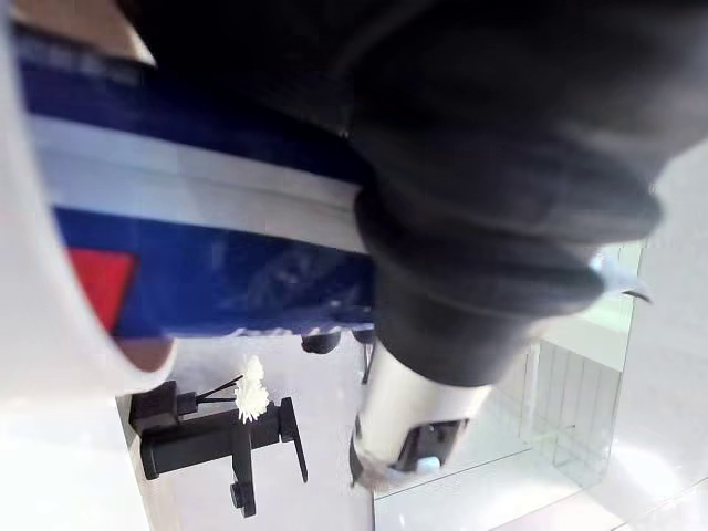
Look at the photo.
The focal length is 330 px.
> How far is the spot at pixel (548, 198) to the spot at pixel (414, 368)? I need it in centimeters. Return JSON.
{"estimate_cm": 4.5}
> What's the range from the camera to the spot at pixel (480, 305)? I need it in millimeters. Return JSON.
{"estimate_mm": 55}
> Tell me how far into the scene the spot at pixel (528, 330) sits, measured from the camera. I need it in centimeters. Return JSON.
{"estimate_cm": 6.1}
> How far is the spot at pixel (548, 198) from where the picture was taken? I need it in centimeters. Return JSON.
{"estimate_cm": 4.9}
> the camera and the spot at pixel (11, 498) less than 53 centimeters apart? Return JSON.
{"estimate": true}
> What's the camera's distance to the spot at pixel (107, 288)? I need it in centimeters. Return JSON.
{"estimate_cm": 6.4}
